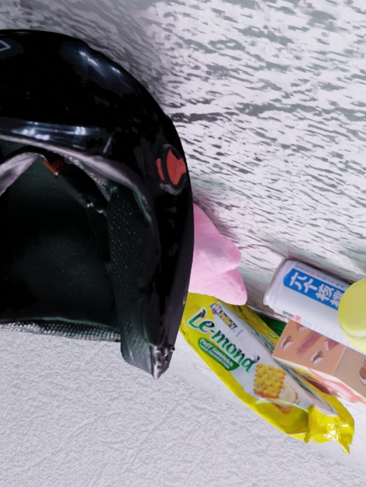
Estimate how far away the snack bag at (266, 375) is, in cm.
87.6
